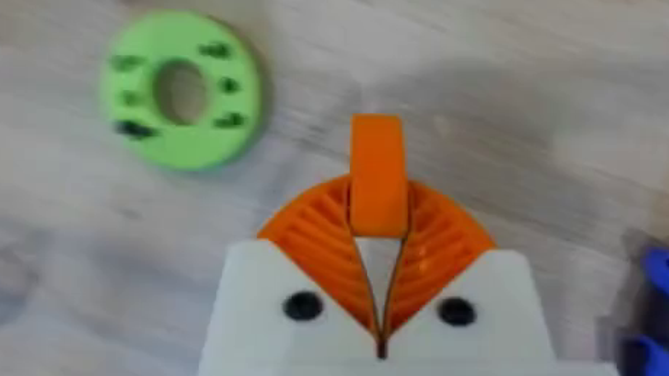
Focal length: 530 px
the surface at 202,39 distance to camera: 29.3 cm
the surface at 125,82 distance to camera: 30.2 cm
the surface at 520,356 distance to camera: 12.4 cm
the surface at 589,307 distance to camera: 31.5 cm
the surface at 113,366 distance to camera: 35.5 cm
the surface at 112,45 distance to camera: 31.9 cm
